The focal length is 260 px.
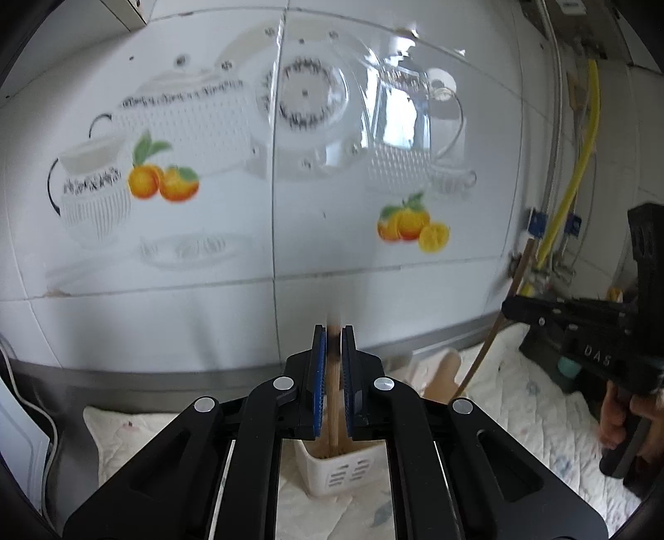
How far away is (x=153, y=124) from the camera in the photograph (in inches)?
5.37

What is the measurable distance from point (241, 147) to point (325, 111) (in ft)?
0.240

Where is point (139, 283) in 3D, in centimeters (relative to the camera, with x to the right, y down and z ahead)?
(-17.8, 1.4, 18.3)

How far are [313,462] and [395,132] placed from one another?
0.914 feet

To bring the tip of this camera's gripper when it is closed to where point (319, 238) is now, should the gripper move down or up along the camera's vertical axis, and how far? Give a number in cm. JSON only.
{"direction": "up", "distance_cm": 6.1}

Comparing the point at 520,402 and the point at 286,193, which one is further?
the point at 520,402

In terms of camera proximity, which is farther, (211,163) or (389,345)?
(389,345)

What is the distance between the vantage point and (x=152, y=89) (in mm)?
122

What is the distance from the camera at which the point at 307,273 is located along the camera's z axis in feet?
0.777

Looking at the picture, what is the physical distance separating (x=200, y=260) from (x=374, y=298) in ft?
0.595

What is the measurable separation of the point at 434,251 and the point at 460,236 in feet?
0.143

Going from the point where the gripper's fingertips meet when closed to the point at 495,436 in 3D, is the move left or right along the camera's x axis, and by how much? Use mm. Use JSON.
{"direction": "right", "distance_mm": 45}

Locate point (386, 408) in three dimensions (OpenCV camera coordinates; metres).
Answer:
(0.016, 0.044, 0.071)

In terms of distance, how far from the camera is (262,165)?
18.3 centimetres

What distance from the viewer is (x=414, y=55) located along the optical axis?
175 millimetres

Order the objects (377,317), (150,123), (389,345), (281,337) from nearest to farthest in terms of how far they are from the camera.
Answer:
(150,123) → (281,337) → (377,317) → (389,345)

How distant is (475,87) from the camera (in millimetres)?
205

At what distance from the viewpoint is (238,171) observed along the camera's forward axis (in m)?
0.179

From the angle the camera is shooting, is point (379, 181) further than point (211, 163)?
Yes

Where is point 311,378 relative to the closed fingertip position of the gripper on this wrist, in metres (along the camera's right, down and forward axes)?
(-0.008, 0.003, -0.047)

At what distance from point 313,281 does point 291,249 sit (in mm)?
40

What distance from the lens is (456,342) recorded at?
1.112 ft

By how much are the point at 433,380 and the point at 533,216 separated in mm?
286

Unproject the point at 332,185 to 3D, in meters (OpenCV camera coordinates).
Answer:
(-0.002, -0.070, 0.209)

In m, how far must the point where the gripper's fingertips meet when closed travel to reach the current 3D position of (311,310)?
0.127

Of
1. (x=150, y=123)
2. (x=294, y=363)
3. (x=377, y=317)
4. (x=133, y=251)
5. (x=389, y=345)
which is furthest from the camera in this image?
(x=389, y=345)

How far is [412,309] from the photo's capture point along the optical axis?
0.305 m
